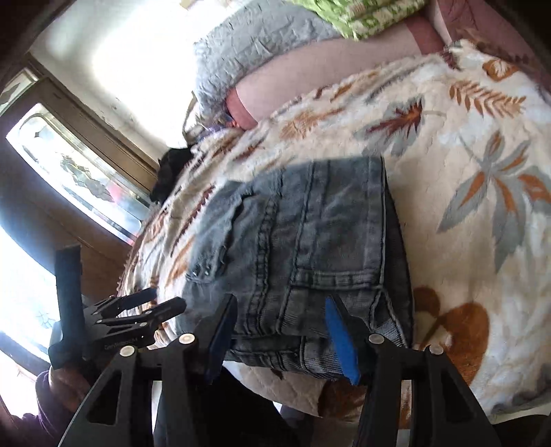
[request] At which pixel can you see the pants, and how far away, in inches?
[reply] <303, 248>, 6.4 inches
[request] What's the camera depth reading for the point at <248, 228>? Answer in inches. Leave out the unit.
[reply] 7.5
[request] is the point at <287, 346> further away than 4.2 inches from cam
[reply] Yes.
